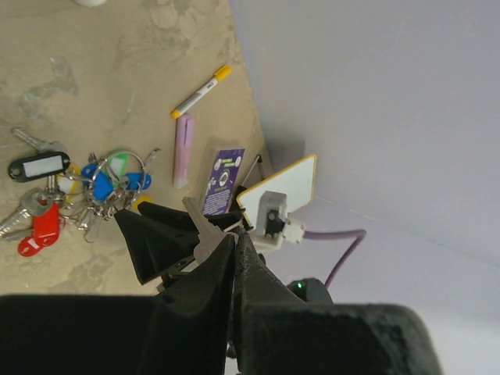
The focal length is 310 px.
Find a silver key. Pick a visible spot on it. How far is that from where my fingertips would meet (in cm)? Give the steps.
Where the fingertips would meet: pixel (237, 241), depth ≈ 14.8 cm
Silver key: pixel (42, 146), depth ≈ 26.7 cm
Forward = object depth - fingertip depth = 26.7 - 14.8 = 11.9 cm
Right of the fingertips ≈ -18.0 cm
Down from the fingertips ≈ -6.4 cm
Straight-line distance = √(forward² + right² + down²) = √(11.9² + (-18.0)² + (-6.4)²) = 22.5 cm
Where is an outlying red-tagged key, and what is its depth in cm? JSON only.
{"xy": [45, 224], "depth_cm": 29.3}
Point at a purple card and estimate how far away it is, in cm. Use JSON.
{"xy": [224, 168], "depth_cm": 57.7}
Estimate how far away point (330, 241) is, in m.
0.957
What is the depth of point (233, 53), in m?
0.494
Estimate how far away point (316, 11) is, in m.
0.392
